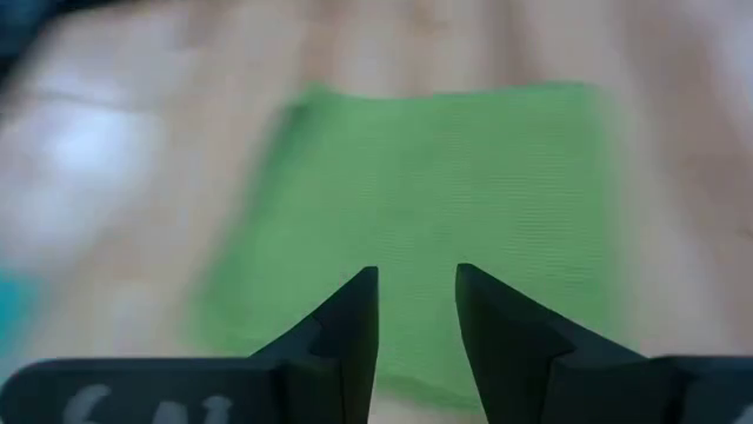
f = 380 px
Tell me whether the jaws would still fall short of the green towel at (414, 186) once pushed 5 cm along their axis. Yep
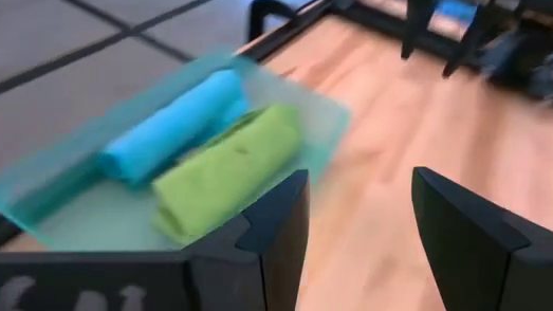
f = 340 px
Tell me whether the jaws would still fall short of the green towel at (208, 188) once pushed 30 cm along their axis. Nope
